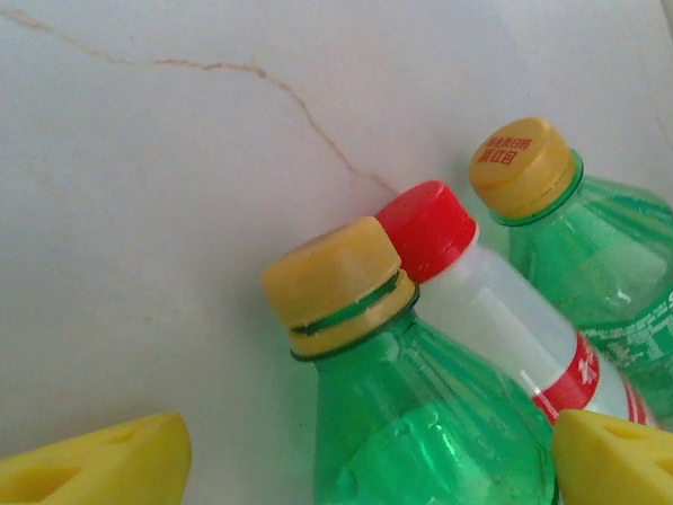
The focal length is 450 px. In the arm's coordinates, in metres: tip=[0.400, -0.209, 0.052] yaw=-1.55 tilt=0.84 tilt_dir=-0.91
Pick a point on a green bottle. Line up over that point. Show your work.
Green bottle: pixel (432, 444)
Where the gripper would land: (368, 434)
Offset right in the image: about 0.007 m
Offset up in the image: about -0.001 m
Image right, in the arm's axes = (cos(yaw), sin(yaw)) = (cos(-1.55), sin(-1.55)) = (0.021, -1.000)
Image up, in the arm's axes = (-sin(yaw), cos(yaw)) = (1.000, 0.021)
Move = offset right * image right + offset up * image up = 0.007 * (0.021, -1.000) + (-0.001) * (1.000, 0.021) = (-0.001, -0.007) m
New position = tip + move = (0.400, -0.209) + (-0.001, -0.007) = (0.399, -0.216) m
Length of the move = sqrt((-0.001)^2 + (-0.007)^2) = 0.007 m
Lined up already (within 0.02 m)? 0.007 < 0.02, so yes
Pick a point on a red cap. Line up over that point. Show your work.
Red cap: pixel (426, 224)
Where the gripper would land: (368, 434)
Offset right in the image: about 0.029 m
Offset up in the image: about 0.046 m
Image right, in the arm's axes = (cos(yaw), sin(yaw)) = (cos(-1.55), sin(-1.55)) = (0.021, -1.000)
Image up, in the arm's axes = (-sin(yaw), cos(yaw)) = (1.000, 0.021)
Move = offset right * image right + offset up * image up = 0.029 * (0.021, -1.000) + 0.046 * (1.000, 0.021) = (0.047, -0.028) m
New position = tip + move = (0.400, -0.209) + (0.047, -0.028) = (0.447, -0.237) m
Length of the move = sqrt(0.047^2 + (-0.028)^2) = 0.055 m
Lined up already (within 0.02 m)? 0.055 >= 0.02, so no
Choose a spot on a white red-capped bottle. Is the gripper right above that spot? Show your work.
White red-capped bottle: pixel (477, 299)
Where the gripper would land: (368, 434)
Offset right in the image: about 0.046 m
Offset up in the image: about 0.026 m
Image right, in the arm's axes = (cos(yaw), sin(yaw)) = (cos(-1.55), sin(-1.55)) = (0.021, -1.000)
Image up, in the arm's axes = (-sin(yaw), cos(yaw)) = (1.000, 0.021)
Move = offset right * image right + offset up * image up = 0.046 * (0.021, -1.000) + 0.026 * (1.000, 0.021) = (0.027, -0.045) m
New position = tip + move = (0.400, -0.209) + (0.027, -0.045) = (0.427, -0.254) m
Length of the move = sqrt(0.027^2 + (-0.045)^2) = 0.052 m
Lined up (within 0.02 m)? 0.052 >= 0.02, so no
